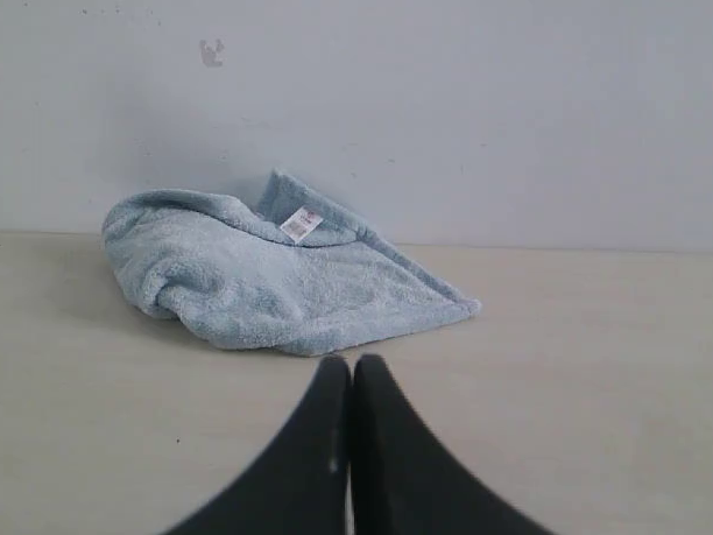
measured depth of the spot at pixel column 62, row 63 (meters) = 0.706
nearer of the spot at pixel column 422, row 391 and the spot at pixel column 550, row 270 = spot at pixel column 422, row 391
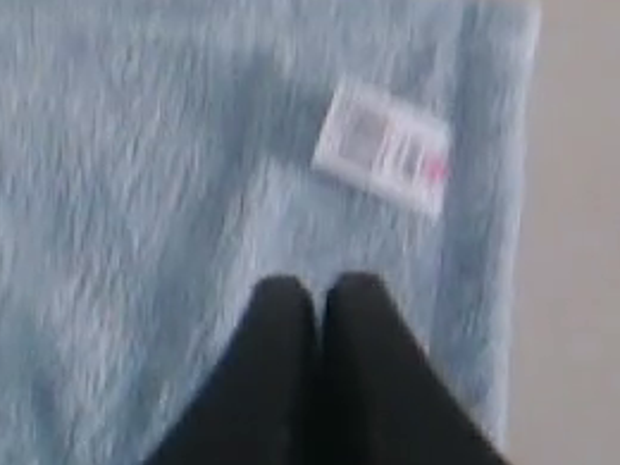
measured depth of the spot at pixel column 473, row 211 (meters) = 0.373
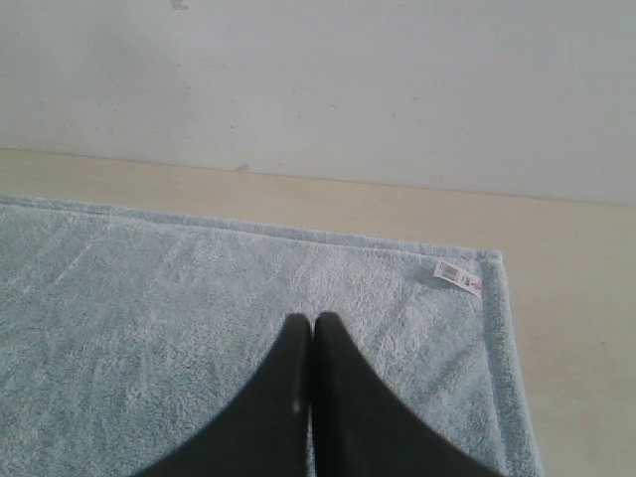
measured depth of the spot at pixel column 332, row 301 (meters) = 0.445
